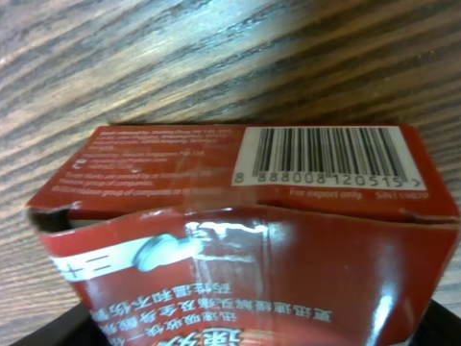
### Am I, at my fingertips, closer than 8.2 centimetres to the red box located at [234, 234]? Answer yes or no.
Yes

